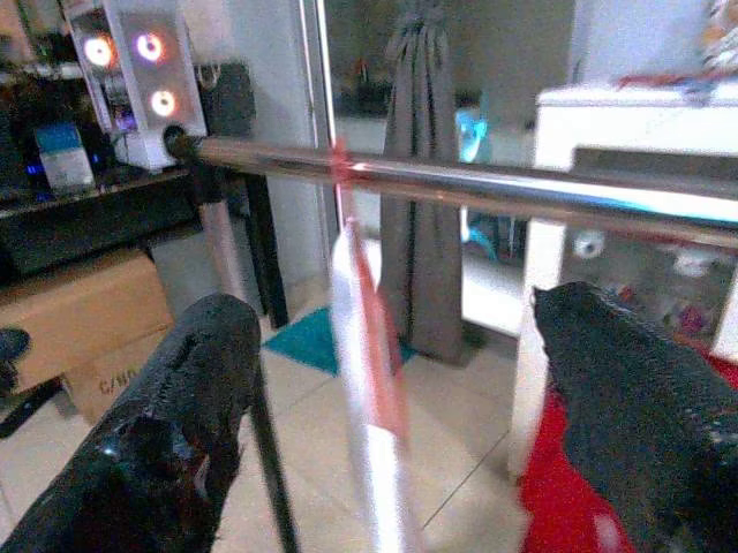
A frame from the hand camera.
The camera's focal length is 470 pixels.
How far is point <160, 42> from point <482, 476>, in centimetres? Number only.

129.0

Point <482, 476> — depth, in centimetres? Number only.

110.5

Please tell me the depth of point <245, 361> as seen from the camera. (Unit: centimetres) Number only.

8.8

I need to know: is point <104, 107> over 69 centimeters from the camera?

yes

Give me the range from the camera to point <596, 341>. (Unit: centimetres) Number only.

8.1

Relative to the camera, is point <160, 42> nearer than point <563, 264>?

no

